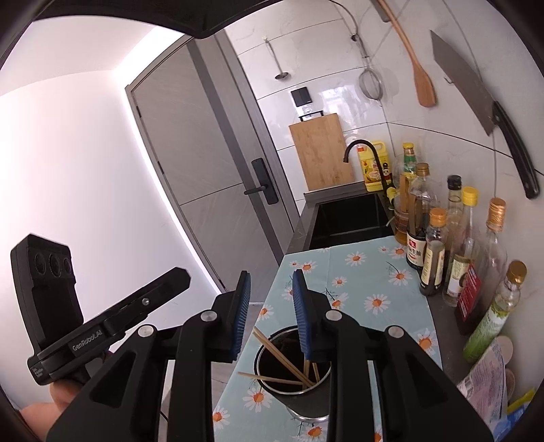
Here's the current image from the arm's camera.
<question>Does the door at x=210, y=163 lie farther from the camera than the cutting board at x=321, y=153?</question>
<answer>Yes.</answer>
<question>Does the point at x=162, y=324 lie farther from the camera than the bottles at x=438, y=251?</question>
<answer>Yes.</answer>
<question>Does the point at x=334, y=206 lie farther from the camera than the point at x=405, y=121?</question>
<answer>Yes.</answer>
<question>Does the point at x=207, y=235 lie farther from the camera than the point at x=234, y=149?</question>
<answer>Yes.</answer>
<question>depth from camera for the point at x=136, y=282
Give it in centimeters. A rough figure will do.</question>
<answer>118 cm.</answer>
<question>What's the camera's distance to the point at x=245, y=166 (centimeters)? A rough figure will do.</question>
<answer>119 cm.</answer>
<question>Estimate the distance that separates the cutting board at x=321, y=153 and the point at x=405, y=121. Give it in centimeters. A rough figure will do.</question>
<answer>49 cm.</answer>
